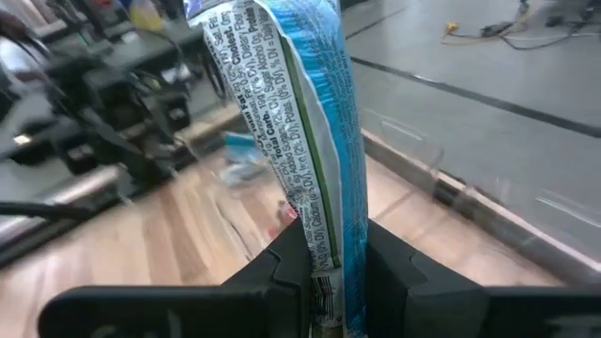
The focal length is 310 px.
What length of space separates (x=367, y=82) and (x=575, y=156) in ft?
5.07

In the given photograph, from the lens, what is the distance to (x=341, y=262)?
0.08m

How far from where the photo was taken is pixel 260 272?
0.210ft

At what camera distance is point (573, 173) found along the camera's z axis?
1.42m

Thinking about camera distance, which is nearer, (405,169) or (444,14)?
(405,169)

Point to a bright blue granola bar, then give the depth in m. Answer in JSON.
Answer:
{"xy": [300, 112], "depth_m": 0.071}

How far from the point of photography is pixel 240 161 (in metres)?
0.58

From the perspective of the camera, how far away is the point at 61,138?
1.288 ft

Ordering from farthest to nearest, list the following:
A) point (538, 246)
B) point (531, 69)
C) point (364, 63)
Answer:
point (364, 63)
point (531, 69)
point (538, 246)

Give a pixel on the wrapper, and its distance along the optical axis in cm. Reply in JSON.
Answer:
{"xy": [325, 238], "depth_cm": 8.0}

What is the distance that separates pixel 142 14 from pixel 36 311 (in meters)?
1.14

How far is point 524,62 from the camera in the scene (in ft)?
7.15

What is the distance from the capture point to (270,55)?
0.223 feet

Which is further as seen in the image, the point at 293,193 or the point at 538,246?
the point at 538,246

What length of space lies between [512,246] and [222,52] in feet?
1.30

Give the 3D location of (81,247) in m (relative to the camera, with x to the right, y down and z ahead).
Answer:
(-0.409, 0.142, 0.562)

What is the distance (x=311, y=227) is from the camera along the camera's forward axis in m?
0.08

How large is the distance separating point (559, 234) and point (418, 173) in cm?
18.1

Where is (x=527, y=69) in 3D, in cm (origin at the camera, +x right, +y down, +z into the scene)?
(158.2, -71.4, 211.1)
